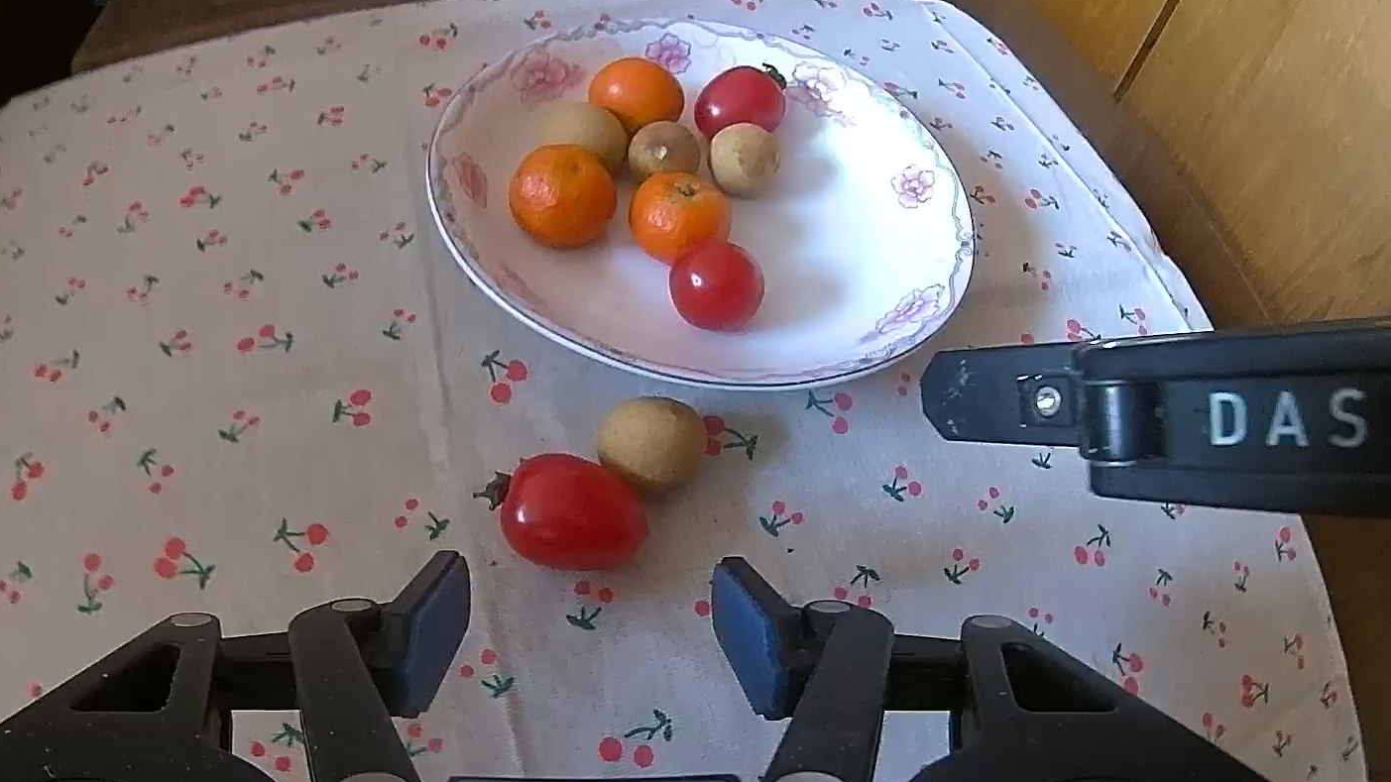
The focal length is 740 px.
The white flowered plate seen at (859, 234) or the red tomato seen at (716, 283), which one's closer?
red tomato
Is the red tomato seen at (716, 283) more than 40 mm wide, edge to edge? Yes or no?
no
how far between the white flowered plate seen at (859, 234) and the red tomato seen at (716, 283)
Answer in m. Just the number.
0.079
